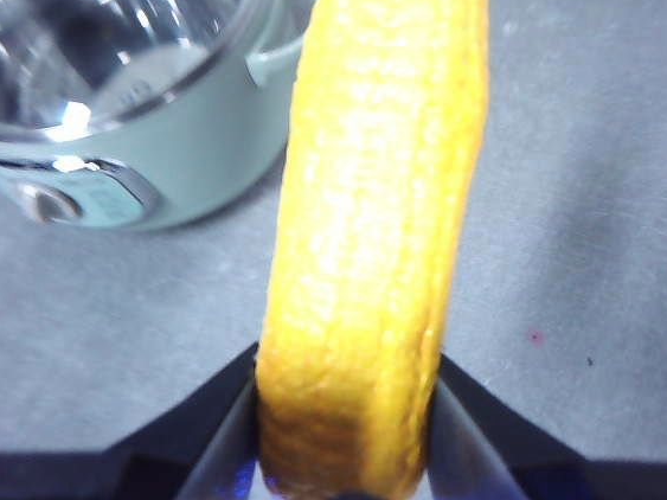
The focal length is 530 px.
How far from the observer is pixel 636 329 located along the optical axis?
1.162 feet

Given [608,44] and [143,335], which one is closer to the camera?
[143,335]

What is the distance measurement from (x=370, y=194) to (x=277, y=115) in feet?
0.954

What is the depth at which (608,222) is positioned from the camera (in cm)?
38.5

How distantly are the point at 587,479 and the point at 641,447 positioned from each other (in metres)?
0.309

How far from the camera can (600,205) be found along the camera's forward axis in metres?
0.391

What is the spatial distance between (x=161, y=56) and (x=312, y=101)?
413 mm

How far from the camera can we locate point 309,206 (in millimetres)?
110

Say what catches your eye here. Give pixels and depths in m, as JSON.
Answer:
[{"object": "stubby yellow-orange corn cob", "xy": [374, 224], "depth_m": 0.108}]

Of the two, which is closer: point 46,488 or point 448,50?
point 46,488

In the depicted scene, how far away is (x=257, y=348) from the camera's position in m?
0.136

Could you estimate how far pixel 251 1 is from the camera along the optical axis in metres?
0.322

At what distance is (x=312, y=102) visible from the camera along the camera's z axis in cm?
10.9

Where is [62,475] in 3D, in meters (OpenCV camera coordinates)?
(-0.032, 0.027, 0.065)

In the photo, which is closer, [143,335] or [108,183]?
[108,183]

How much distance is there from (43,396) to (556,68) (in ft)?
1.539

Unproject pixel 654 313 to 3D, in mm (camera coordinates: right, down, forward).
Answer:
(217, 43, 357)

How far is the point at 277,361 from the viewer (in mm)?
117
